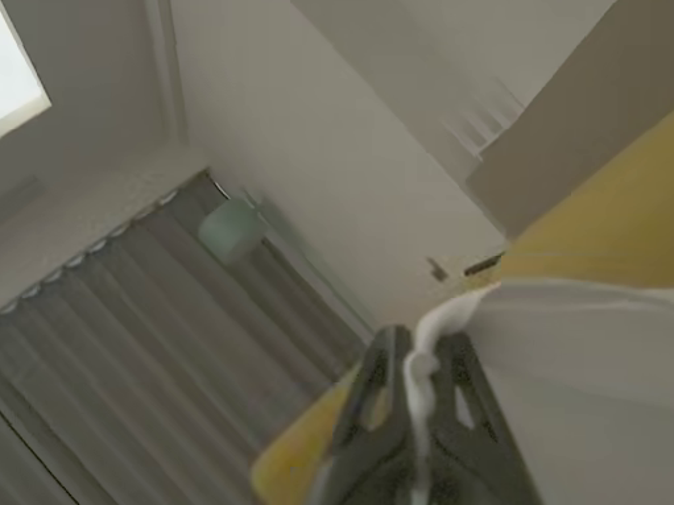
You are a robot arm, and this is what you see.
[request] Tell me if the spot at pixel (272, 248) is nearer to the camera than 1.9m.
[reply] no
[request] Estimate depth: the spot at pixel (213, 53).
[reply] It's 2.61m away.
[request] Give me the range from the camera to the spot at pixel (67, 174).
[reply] Depth: 3.36m.
